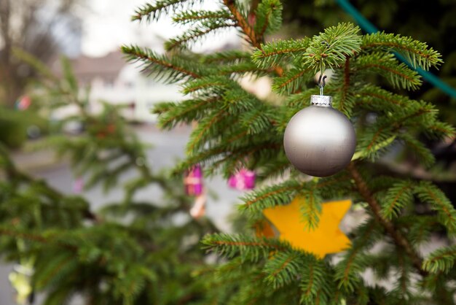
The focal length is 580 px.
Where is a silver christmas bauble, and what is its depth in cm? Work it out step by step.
Location: (320, 139)
Edges: (320, 95), (320, 176)
Size in pixels = 176 - 95 = 81 px
True size: about 6.7 cm
Distance = focal length * true size / size in pixels = 580 * 6.7 / 81 = 48.0 cm
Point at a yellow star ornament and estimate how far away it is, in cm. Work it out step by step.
Location: (314, 236)
Edges: (264, 215), (349, 239)
Size in pixels = sqrt((349 - 264)^2 + (239 - 215)^2) = 88 px
True size: about 9.1 cm
Distance = focal length * true size / size in pixels = 580 * 9.1 / 88 = 60.0 cm
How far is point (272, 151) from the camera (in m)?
0.631
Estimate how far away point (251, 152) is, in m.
0.619
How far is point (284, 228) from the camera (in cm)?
60.8
